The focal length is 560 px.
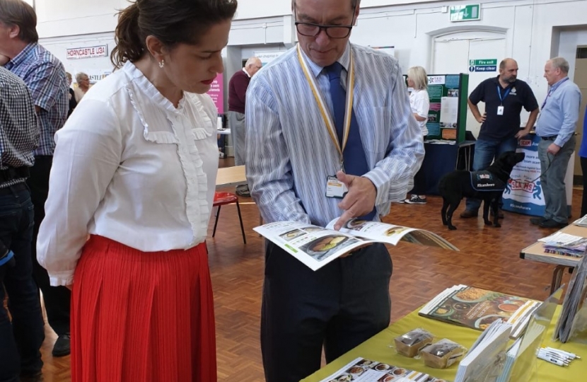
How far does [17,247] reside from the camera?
8.25ft

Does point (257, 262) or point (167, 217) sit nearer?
point (167, 217)

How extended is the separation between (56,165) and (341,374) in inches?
31.9

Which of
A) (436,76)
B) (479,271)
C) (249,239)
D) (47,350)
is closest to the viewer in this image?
(47,350)

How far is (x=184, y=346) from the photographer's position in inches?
58.0

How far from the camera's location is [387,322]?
5.24 feet

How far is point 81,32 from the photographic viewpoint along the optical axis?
1307cm

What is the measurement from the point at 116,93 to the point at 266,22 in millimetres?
9417

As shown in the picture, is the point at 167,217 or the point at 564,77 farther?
the point at 564,77

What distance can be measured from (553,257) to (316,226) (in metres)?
1.51

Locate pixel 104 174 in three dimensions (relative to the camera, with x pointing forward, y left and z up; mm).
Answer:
(1276, 427, 38)

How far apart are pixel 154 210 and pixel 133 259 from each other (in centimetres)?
13

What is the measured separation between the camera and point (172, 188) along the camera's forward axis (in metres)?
1.35

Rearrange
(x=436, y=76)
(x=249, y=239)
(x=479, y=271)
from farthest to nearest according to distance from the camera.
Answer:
(x=436, y=76) → (x=249, y=239) → (x=479, y=271)

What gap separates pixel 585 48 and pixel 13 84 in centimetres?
772

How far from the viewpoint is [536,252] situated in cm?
255

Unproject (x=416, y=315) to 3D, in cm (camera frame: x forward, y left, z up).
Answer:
(174, -38, -38)

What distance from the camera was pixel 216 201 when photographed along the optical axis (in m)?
4.63

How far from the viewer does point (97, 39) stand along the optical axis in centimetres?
1293

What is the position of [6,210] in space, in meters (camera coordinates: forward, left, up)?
(2.29, 1.16, -0.08)

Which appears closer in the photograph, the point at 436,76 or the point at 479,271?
the point at 479,271

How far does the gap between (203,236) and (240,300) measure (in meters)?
2.41

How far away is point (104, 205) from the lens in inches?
52.5
